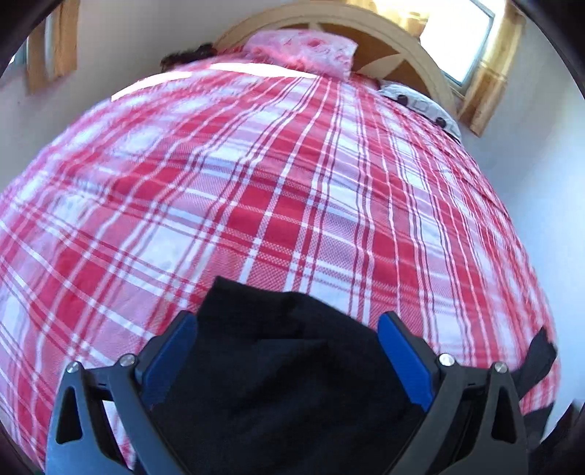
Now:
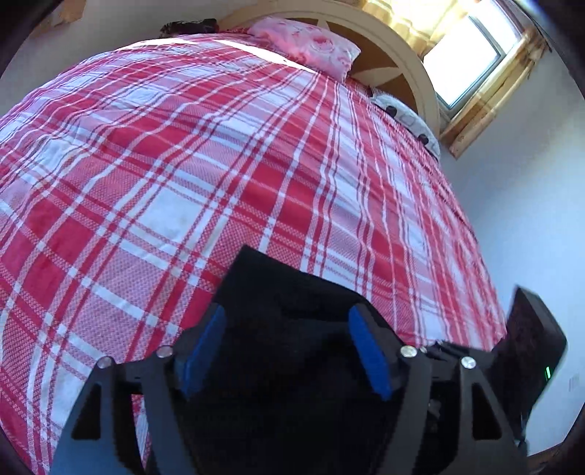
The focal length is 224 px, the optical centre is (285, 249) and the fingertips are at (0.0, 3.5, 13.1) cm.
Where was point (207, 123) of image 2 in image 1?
[196, 157]
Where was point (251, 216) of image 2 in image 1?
[237, 240]
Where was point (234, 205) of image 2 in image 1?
[221, 232]
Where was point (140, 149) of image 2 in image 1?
[139, 194]
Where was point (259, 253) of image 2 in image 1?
[231, 281]
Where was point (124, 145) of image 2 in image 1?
[126, 193]
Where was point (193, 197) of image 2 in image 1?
[184, 231]
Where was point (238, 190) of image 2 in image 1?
[224, 217]
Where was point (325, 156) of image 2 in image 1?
[319, 165]
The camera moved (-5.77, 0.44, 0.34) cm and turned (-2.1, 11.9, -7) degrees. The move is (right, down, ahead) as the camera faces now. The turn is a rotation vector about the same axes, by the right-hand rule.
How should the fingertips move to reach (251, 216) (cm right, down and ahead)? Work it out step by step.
Match in image 1: (237, 240)
Lens distortion: small
Without the rotation = (237, 240) rotated by (2.1, -11.9, 7) degrees = (187, 222)
Parallax in x = 187 − 251 = -64 px
Pixels from centre = 187 − 285 = -98 px
Depth = (focal length × move right − pixels from centre × move ahead) / parallax = (224 × (-5.77) − (-98) × 0.34) / (-64) = (-1292.48 − (-33.32)) / (-64) = -1259.16 / (-64) = 19.7 cm
Right of the camera = (x − centre x) × depth / focal length = (251 − 285) × 19.7 / 224 = -3.0 cm
Down from the camera = (y − centre y) × depth / focal length = (216 − 249) × 19.7 / 224 = -2.9 cm
Offset = (right, down, depth) − fingertips = (-3.0, -2.9, 19.7) − (0.0, 3.5, 13.1) = (-3.0, -6.4, 6.6) cm
Between the fingers? no
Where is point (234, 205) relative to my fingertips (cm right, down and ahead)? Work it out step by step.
Match in image 1: (221, 232)
Lens distortion: small
Without the rotation = (221, 232) rotated by (2.1, -11.9, 7) degrees = (170, 210)
Parallax in x = 170 − 234 = -64 px
Pixels from centre = 170 − 285 = -115 px
Depth = (focal length × move right − pixels from centre × move ahead) / parallax = (224 × (-5.77) − (-115) × 0.34) / (-64) = (-1292.48 − (-39.1)) / (-64) = -1253.38 / (-64) = 19.6 cm
Right of the camera ≈ -4.6 cm
Down from the camera ≈ -3.9 cm
Offset = (right, down, depth) − fingertips = (-4.6, -3.9, 19.6) − (0.0, 3.5, 13.1) = (-4.6, -7.4, 6.5) cm
Between the fingers? no
